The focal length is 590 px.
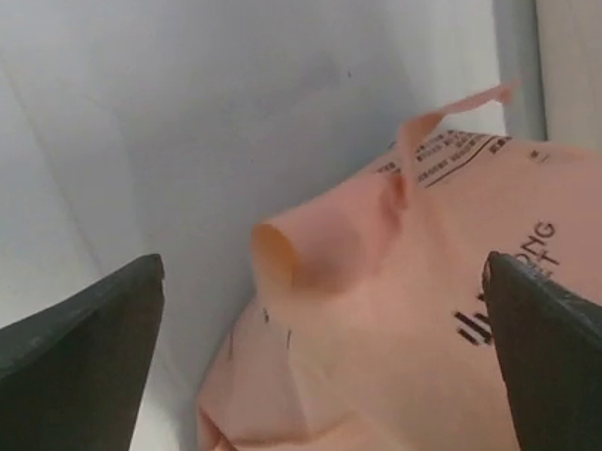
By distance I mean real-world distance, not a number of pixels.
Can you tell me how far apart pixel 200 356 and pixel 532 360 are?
0.17m

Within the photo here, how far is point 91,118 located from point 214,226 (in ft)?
0.22

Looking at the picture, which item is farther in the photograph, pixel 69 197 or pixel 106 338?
pixel 69 197

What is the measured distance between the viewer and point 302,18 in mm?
263

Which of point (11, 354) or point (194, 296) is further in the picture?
point (194, 296)

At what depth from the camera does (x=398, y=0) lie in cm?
30.5

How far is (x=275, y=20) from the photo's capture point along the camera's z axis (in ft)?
0.83

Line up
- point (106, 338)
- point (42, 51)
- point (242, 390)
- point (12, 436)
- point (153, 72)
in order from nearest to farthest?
1. point (12, 436)
2. point (106, 338)
3. point (42, 51)
4. point (153, 72)
5. point (242, 390)

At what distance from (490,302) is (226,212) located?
0.14 m

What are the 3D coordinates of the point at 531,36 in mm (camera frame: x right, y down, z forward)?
(166, -136, 402)

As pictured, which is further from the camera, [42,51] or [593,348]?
[42,51]

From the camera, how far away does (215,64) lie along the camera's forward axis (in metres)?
0.24

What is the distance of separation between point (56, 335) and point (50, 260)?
0.387ft

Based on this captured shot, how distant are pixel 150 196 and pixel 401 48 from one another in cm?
16.6

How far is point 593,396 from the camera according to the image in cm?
8.8

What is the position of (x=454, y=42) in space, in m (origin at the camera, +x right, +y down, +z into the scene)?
(0.094, -0.112, 0.344)

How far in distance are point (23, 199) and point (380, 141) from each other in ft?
0.59

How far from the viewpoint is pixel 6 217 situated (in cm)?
19.2

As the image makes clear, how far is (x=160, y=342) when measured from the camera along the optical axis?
23.7cm

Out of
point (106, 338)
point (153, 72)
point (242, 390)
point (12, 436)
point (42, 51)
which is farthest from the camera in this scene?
point (242, 390)

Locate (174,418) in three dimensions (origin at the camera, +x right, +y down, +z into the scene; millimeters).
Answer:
(-51, 79, 246)

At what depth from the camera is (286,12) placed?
0.26m

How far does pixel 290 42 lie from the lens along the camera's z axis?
0.26 metres
